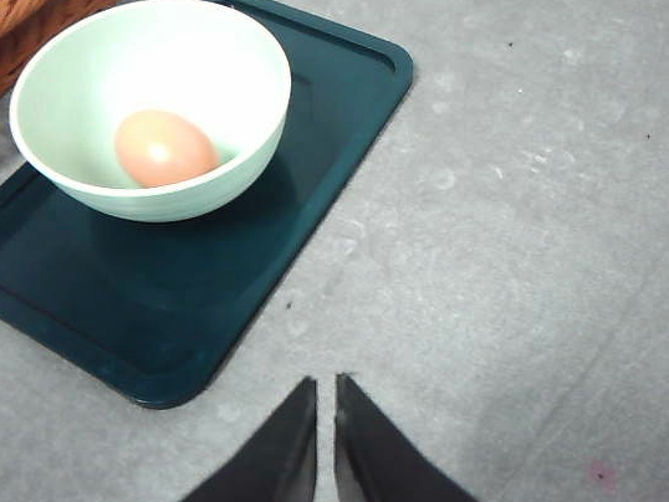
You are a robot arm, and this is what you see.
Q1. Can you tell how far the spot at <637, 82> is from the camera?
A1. 36.4 centimeters

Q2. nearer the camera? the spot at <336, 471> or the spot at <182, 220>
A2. the spot at <336, 471>

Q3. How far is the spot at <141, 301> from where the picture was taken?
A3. 27.8 centimeters

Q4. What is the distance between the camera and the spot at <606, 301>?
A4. 28.4 centimeters

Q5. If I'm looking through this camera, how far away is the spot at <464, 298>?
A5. 28.4 centimeters

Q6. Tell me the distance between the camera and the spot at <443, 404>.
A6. 25.6 centimeters

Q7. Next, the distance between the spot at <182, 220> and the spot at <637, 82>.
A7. 29.6 centimeters

